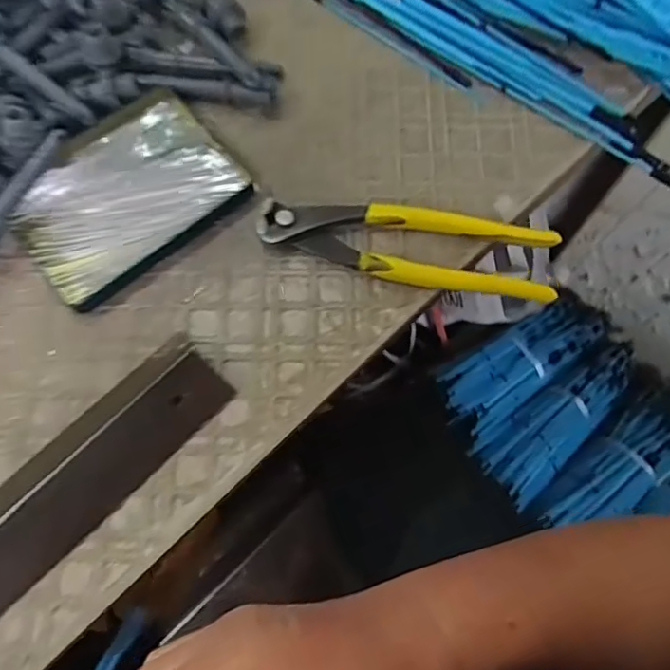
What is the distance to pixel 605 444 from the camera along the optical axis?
2.945 feet

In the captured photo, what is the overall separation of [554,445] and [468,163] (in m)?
0.654

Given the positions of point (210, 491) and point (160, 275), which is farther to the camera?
point (160, 275)

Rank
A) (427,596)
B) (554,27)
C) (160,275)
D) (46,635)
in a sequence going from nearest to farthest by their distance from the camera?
(427,596)
(46,635)
(160,275)
(554,27)

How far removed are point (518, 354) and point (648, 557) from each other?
2.310 ft

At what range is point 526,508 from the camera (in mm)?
834

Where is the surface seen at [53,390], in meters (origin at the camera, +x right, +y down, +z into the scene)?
(-0.150, 0.030, 0.298)

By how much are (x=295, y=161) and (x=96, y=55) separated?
135mm

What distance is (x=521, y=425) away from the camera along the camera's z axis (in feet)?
2.913

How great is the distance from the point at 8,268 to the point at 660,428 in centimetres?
91.3

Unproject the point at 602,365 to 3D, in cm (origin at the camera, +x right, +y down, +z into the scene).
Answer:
(45.3, 5.2, 94.8)

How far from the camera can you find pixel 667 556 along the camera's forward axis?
0.244 m

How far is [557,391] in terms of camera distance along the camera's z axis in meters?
0.906

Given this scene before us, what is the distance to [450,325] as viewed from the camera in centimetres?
95.2

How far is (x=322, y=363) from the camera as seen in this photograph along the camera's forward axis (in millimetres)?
301

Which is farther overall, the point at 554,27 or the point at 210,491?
the point at 554,27

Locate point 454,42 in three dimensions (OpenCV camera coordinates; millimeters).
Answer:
(77, -188, 359)

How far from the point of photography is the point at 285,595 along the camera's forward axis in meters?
0.890

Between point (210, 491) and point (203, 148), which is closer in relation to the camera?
point (210, 491)

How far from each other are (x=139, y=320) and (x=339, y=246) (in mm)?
118

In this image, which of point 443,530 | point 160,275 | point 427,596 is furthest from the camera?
point 443,530

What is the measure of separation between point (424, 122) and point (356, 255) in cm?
10.8

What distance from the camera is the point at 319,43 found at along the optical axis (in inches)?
15.01
